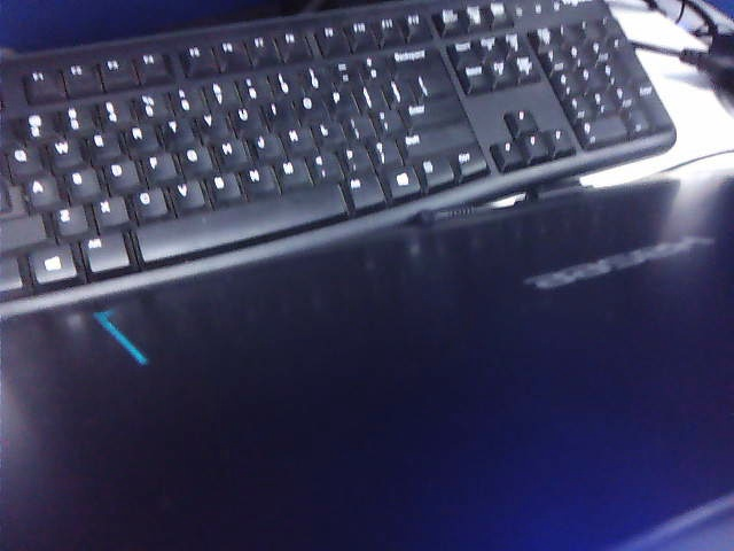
What is the lateral distance, with direction, from the gripper tips to the separate black keyboard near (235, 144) (m)? For the separate black keyboard: 0.073 m to the left.
What's the vertical misalignment between the gripper heading and the separate black keyboard, seen in the wrist cam (m)? Around 0.002 m up, I think.
Project the fingertip-to-separate black keyboard vector onto the approach axis: how long is it (m)? Approximately 0.230 m.
